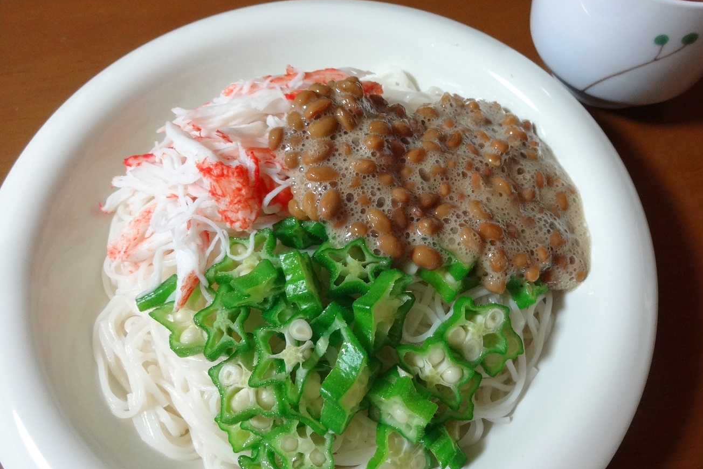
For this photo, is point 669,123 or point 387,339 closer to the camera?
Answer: Point 387,339 is closest.
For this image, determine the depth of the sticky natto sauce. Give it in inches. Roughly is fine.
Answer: Maybe 8 inches.
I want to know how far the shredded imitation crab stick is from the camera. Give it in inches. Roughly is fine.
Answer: Approximately 8 inches.
